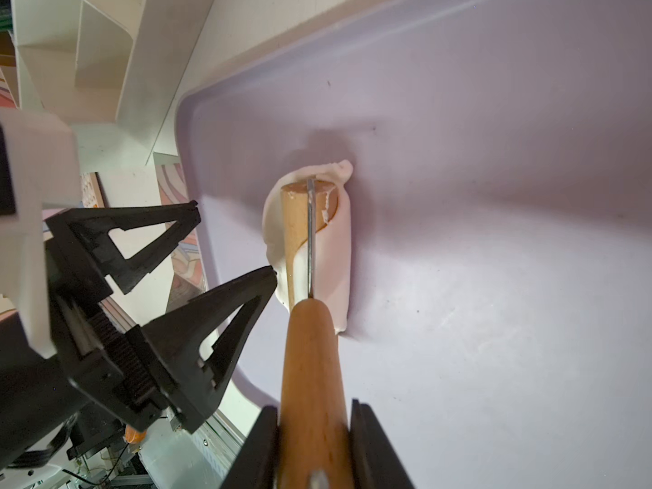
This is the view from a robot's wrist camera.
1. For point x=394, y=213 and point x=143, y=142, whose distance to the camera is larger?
Point x=143, y=142
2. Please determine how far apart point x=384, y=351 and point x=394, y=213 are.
0.083 meters
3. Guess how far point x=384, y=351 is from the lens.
0.191 meters
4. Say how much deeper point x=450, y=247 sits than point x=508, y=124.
0.027 meters
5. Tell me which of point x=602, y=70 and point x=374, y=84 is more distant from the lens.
Point x=374, y=84
